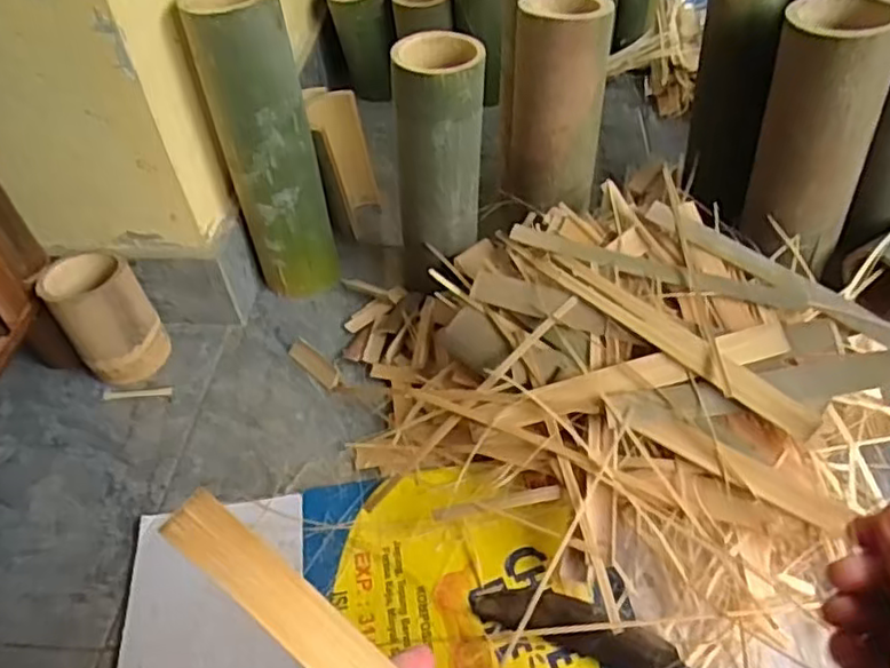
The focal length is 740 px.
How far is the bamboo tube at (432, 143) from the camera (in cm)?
73.4
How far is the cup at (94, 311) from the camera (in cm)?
77.3
